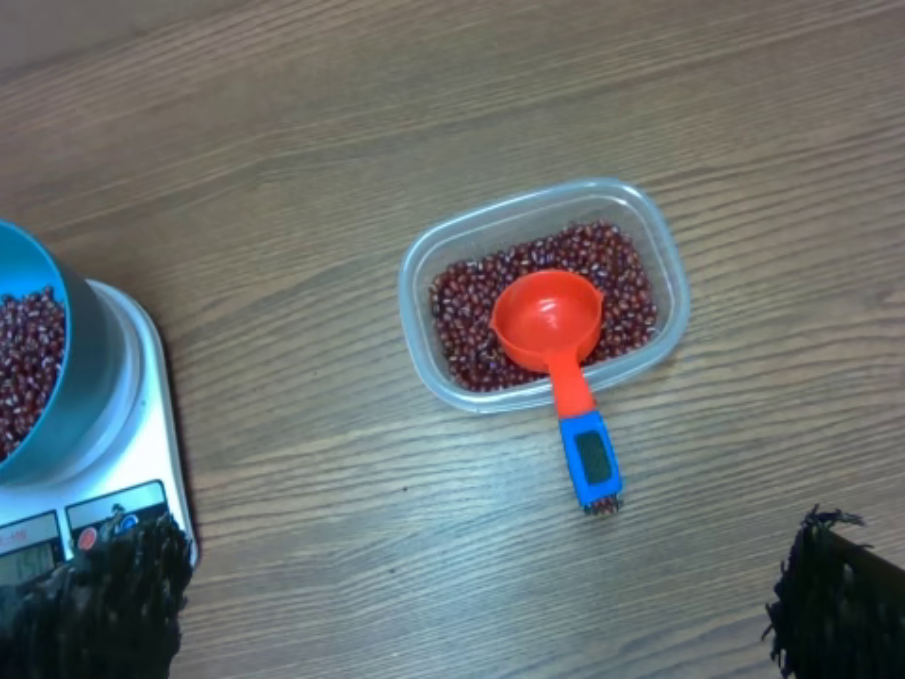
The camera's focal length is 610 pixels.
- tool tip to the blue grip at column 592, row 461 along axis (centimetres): 17.3
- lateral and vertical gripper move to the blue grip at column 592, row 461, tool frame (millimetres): 47 right, then 106 down
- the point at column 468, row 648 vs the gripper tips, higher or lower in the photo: lower
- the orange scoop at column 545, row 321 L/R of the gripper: right
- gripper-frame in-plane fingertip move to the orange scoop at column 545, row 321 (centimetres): 3.1 right, then 7.9 down
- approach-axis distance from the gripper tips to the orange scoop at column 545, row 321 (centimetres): 27.9
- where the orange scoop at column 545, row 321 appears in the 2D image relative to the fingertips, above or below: above
